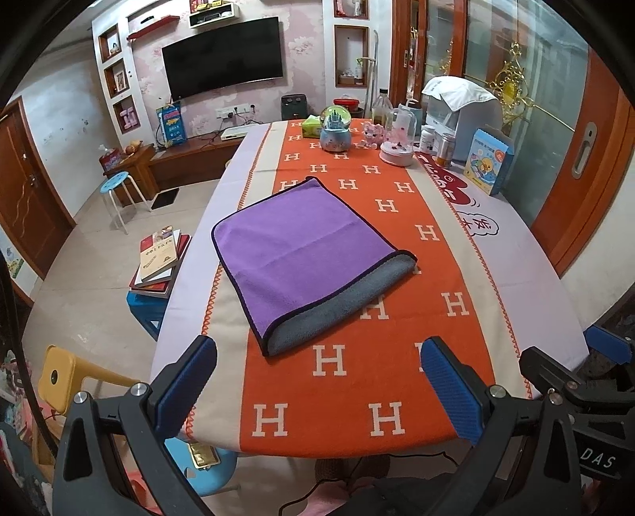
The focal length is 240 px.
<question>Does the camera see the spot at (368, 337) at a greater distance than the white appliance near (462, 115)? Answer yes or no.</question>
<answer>no</answer>
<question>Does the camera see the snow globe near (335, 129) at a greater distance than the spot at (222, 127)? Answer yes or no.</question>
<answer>no</answer>
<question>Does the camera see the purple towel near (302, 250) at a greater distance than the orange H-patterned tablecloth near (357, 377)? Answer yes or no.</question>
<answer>yes</answer>
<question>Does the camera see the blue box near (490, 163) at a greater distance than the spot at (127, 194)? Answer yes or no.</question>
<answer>no</answer>
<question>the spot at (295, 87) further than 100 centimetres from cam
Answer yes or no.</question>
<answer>yes</answer>
